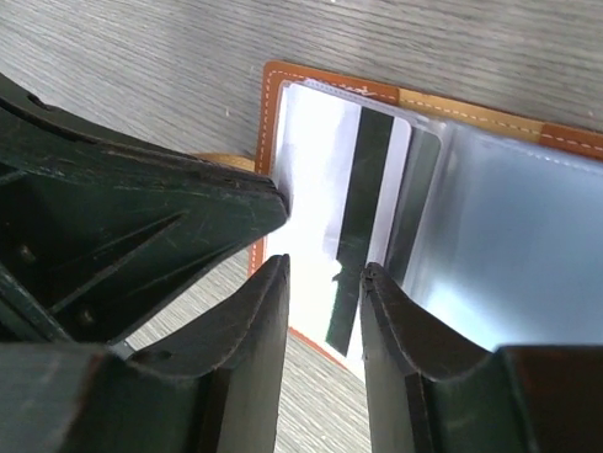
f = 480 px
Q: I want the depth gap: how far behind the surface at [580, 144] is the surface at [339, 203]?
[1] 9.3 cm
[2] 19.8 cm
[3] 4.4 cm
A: [3] 4.4 cm
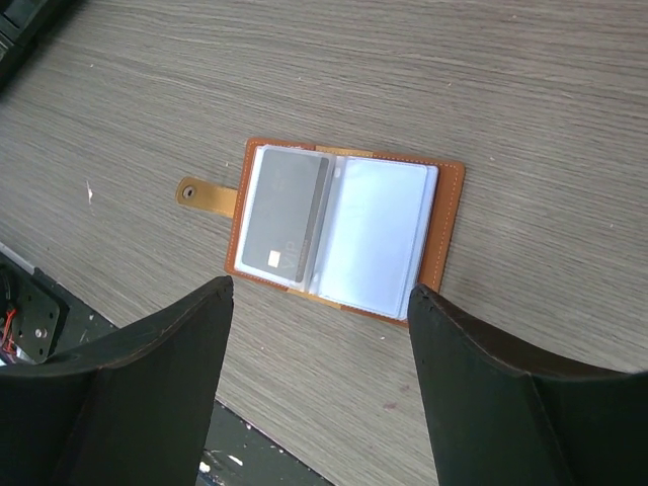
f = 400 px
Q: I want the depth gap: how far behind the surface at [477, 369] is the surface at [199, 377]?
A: 3.1 cm
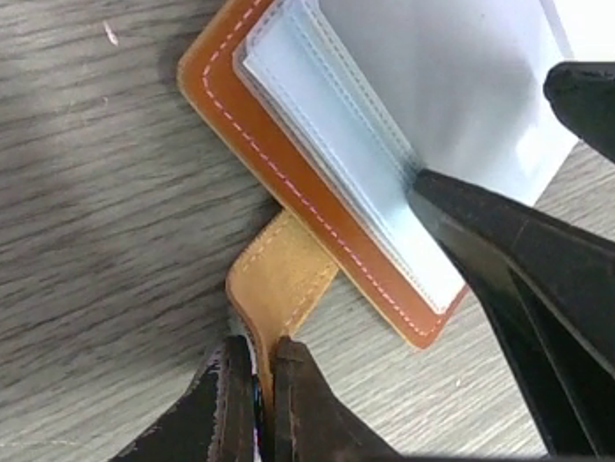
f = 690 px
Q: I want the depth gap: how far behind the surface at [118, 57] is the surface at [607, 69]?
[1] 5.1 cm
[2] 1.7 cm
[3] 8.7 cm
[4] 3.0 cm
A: [4] 3.0 cm
